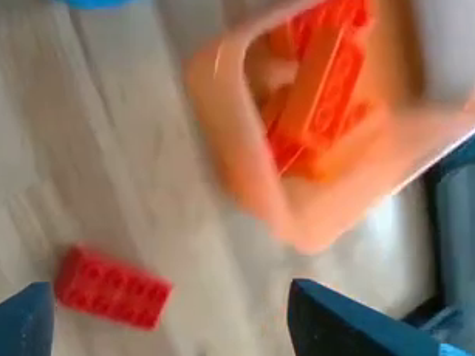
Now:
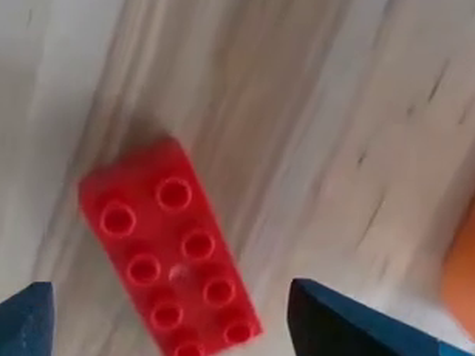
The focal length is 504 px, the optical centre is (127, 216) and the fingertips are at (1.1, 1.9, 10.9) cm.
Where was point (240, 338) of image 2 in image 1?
[165, 295]
